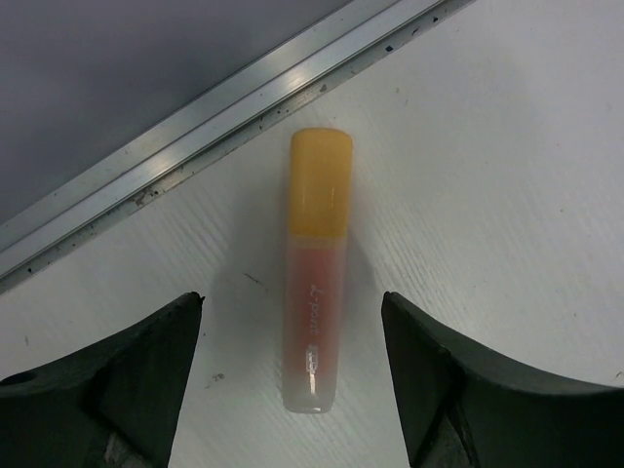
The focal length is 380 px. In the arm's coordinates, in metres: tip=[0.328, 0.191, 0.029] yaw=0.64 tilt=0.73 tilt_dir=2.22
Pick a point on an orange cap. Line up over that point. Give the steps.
Orange cap: at (322, 151)
Going straight down, the gripper lands at: (297, 297)
Gap right in the picture ~ 0.009 m
Gap up in the picture ~ 0.057 m
Picture right, in the arm's axes = (cos(yaw), sin(yaw)) = (cos(0.64), sin(0.64)) = (0.802, 0.597)
Picture up, in the arm's axes = (-sin(yaw), cos(yaw)) = (-0.597, 0.802)
Move = gap right * picture right + gap up * picture up = 0.009 * (0.802, 0.597) + 0.057 * (-0.597, 0.802) = (-0.027, 0.051) m
Goal = tip + move = (0.328, 0.191) + (-0.027, 0.051) = (0.301, 0.242) m
Length of the move = sqrt((-0.027)**2 + 0.051**2) = 0.058 m
Lined up before the move (within 0.02 m)? 0.058 >= 0.02, so no
